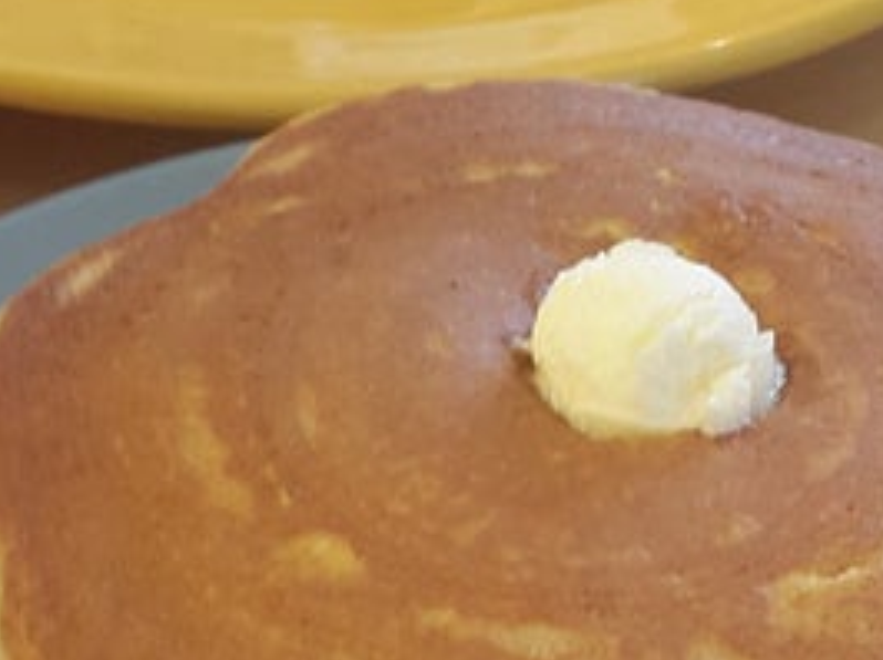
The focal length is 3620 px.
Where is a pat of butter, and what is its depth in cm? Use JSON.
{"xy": [652, 346], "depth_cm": 40.1}
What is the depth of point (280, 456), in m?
0.401
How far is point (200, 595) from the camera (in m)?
0.390
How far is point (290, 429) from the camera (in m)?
0.403
